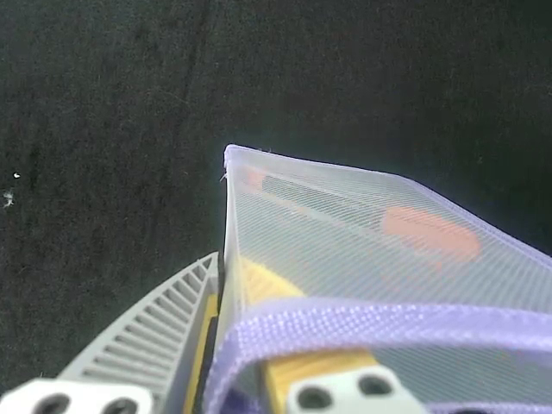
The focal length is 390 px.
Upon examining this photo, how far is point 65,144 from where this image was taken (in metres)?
0.24

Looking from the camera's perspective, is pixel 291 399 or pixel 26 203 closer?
pixel 291 399

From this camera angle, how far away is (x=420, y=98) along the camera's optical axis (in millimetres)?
254

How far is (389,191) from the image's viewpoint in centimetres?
23.8

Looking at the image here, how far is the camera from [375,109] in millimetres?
253

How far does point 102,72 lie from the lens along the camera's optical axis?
0.24m

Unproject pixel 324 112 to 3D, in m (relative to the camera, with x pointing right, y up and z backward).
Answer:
(0.037, 0.057, -0.251)

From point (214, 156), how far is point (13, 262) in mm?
144

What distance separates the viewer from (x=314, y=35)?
246mm

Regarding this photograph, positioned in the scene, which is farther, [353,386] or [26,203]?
[26,203]

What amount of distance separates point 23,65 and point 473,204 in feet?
0.98

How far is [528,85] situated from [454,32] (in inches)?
2.39

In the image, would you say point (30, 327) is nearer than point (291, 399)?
No

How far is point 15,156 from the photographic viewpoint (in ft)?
0.80

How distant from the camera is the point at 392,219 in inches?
8.55

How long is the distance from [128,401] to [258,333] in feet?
0.09

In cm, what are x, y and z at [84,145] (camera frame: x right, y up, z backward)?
(-11.3, 3.5, -24.5)
